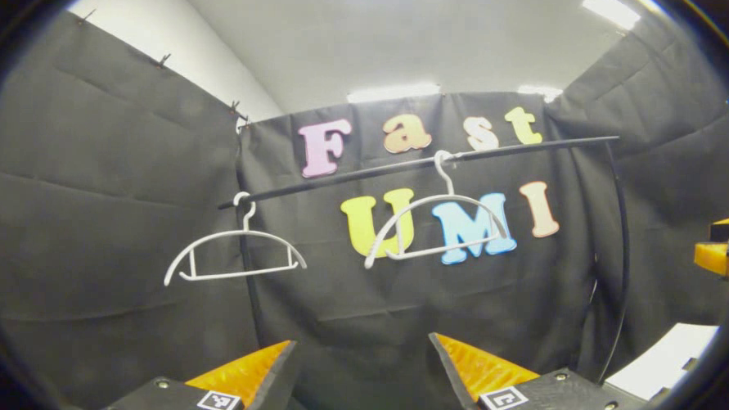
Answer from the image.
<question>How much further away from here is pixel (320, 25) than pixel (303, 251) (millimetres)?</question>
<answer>It's 612 mm farther away.</answer>
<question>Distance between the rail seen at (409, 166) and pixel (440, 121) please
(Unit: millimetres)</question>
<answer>872 mm</answer>
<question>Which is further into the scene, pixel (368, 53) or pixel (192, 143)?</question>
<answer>I'd go with pixel (368, 53).</answer>
